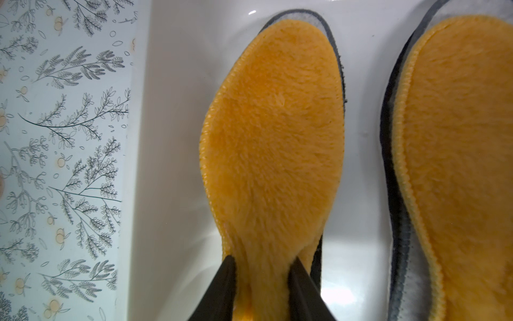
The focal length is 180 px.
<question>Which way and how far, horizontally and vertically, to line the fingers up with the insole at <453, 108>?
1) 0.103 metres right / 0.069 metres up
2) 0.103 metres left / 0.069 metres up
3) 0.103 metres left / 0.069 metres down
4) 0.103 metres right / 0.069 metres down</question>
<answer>1</answer>
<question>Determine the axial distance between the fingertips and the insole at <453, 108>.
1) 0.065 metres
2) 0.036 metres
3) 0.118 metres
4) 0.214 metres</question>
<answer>2</answer>
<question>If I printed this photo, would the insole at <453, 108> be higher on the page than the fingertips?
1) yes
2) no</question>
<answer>1</answer>
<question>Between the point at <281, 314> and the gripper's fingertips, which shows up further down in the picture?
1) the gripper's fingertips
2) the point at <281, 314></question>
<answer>2</answer>
